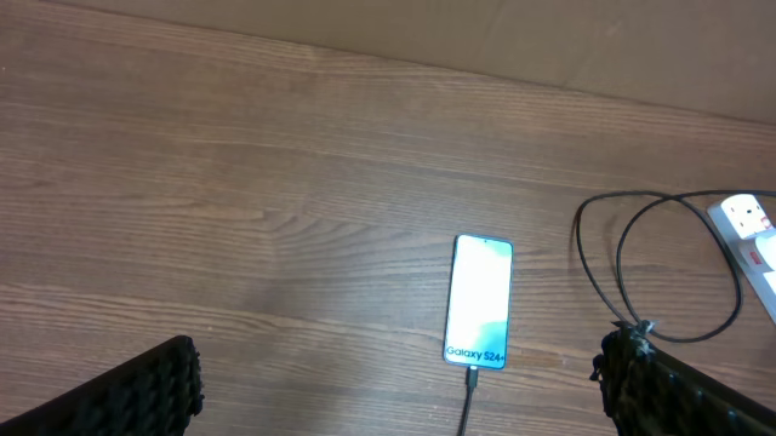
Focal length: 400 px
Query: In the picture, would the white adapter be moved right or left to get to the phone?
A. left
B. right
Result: A
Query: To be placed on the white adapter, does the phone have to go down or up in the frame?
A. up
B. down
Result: A
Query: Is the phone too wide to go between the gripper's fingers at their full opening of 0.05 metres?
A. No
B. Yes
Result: B
